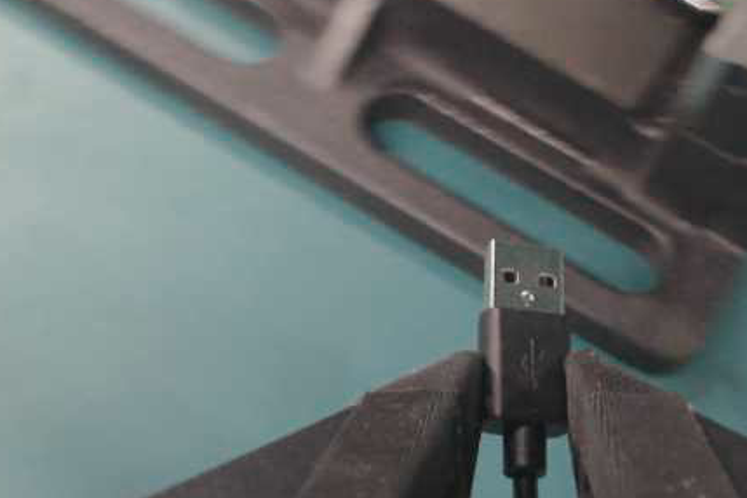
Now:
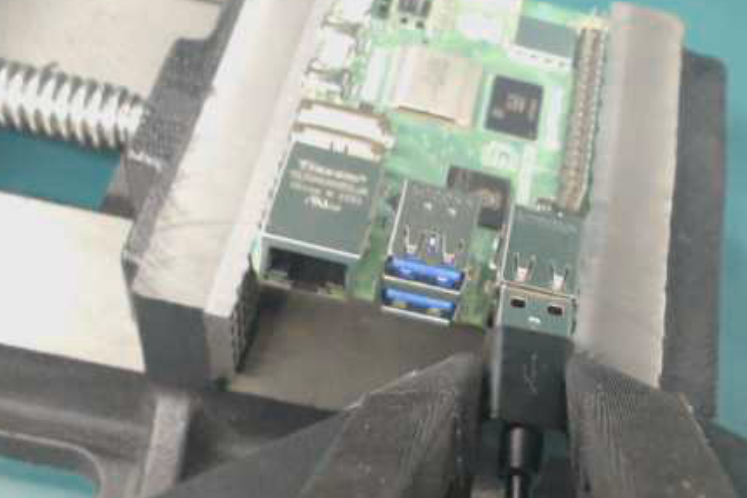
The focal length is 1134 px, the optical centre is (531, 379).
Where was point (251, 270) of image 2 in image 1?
out of view
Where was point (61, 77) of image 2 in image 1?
out of view
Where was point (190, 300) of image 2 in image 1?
out of view
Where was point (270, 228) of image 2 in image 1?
out of view
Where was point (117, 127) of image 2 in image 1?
out of view
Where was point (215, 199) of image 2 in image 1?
out of view
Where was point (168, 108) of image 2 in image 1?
out of view
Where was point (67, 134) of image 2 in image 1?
out of view
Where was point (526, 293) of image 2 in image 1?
moved
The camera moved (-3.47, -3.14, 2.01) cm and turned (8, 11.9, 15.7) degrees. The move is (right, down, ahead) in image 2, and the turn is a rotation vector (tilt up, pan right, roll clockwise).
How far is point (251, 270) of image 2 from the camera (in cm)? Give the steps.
Match in image 1: out of view, so can't triangulate
Depth by eye: about 18.9 cm
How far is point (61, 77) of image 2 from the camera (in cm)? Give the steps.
Match in image 1: out of view, so can't triangulate
Depth by eye: about 21.6 cm
